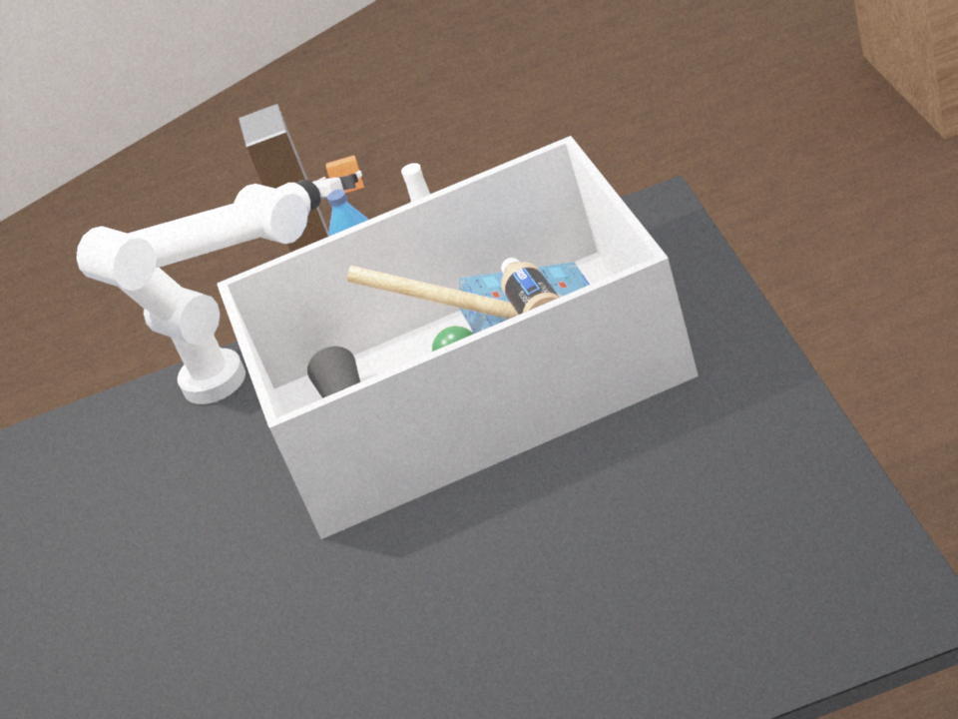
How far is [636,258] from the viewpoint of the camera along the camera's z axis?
258.0 centimetres

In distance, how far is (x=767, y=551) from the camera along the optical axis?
225.9cm

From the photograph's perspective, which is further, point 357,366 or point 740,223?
point 740,223

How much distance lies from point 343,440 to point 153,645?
0.392m

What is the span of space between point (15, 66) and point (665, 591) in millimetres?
3732

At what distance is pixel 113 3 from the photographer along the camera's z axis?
547.5cm

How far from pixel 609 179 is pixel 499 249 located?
6.587 ft

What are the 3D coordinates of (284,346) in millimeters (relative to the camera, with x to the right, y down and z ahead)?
(-310, -22, 2785)

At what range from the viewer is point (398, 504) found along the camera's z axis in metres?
2.524

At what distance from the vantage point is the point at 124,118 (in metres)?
5.648

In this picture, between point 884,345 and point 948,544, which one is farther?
point 884,345

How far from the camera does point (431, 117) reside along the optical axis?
5.296m

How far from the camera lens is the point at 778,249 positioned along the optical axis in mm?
4316

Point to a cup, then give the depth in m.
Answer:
(332, 370), 2.692 m

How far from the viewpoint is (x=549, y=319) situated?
2428mm

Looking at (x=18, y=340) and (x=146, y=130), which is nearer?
(x=18, y=340)

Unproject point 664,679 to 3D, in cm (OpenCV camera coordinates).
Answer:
(22.7, 39.3, 214.3)

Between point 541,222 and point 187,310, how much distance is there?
581 millimetres
